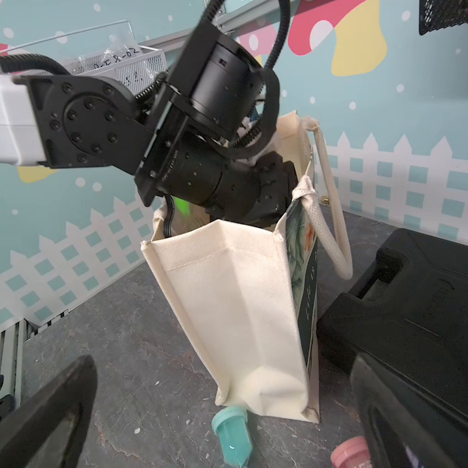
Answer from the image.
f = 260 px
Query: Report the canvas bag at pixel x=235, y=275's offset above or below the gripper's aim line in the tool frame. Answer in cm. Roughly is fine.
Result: down 6
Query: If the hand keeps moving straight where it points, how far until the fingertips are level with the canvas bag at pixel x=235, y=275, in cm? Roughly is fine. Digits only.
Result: 13
